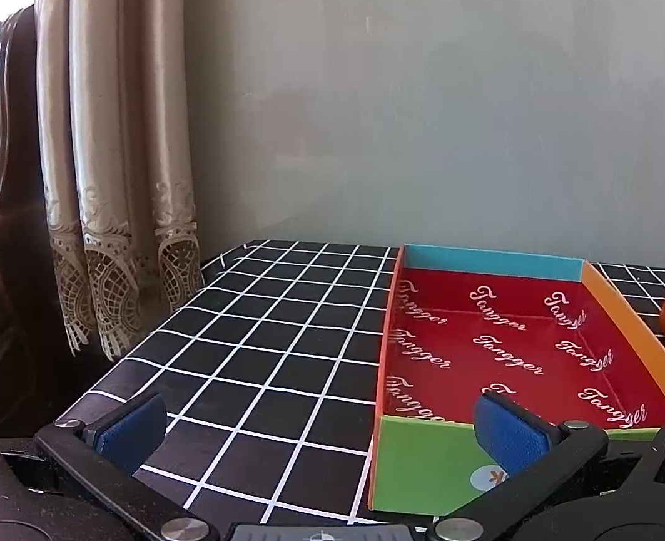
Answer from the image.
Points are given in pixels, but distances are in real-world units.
how far apart the spot at pixel (176, 185) and the spot at pixel (531, 168)
466 mm.
Seen from the camera, which is farther off, the spot at pixel (335, 58) or the spot at pixel (233, 303)?
The spot at pixel (335, 58).
Which of the spot at pixel (69, 86) and the spot at pixel (176, 185) is the camera farther from?
The spot at pixel (176, 185).
Which is closest to the camera between the spot at pixel (139, 518) and the spot at pixel (531, 168)?
The spot at pixel (139, 518).
Camera-to-spot at pixel (113, 233) range?
541 mm.
The spot at pixel (335, 58) to the spot at pixel (139, 518), how far?
598 mm.
